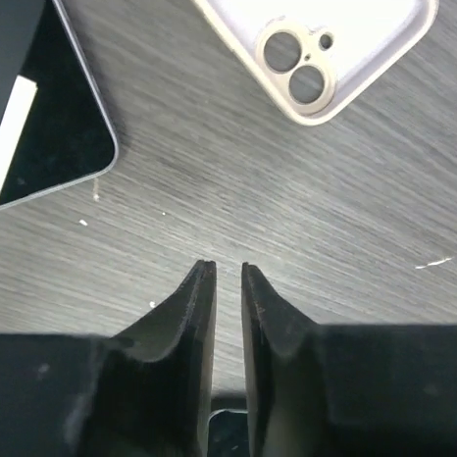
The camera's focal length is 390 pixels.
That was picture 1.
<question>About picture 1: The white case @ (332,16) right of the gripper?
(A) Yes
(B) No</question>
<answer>A</answer>
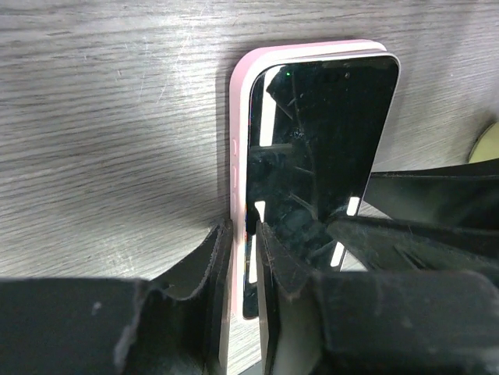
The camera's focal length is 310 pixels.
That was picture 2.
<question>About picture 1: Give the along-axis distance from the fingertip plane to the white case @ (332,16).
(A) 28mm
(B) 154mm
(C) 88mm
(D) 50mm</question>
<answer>C</answer>
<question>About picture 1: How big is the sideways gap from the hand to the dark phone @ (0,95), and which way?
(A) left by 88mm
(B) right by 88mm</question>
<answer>A</answer>
